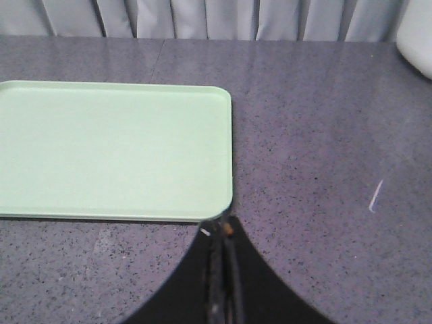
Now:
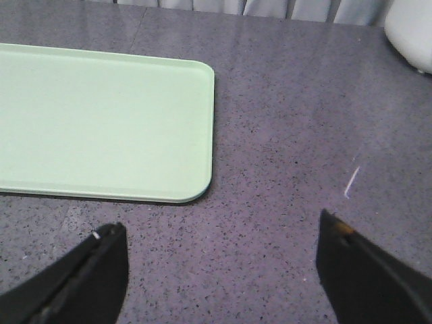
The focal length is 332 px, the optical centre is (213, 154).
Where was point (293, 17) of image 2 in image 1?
[304, 39]
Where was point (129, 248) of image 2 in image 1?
[158, 267]
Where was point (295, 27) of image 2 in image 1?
[307, 48]
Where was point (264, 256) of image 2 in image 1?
[289, 271]
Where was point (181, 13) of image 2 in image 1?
[197, 42]
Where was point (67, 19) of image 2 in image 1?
[92, 55]
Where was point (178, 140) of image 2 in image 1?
[199, 162]
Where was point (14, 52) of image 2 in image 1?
[45, 89]
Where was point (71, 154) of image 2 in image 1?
[100, 180]
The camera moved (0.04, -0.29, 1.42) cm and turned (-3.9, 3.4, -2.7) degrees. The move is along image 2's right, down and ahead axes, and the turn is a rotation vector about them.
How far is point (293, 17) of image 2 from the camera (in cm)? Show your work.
In image 1: (304, 39)
Lens distortion: small
With the camera's turn undone = (304, 39) rotated by (3.9, -3.4, 2.7) degrees = (291, 19)
Shift in x = 291 - 293 = -2 px, too small to triangulate
Depth by eye ≈ 67.9 cm
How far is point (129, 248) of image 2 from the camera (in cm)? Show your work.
In image 1: (158, 267)
Lens distortion: small
With the camera's turn undone = (158, 267) rotated by (3.9, -3.4, 2.7) degrees = (134, 240)
Shift in y = 240 - 248 = -8 px, too small to triangulate
Depth by eye ≈ 29.5 cm
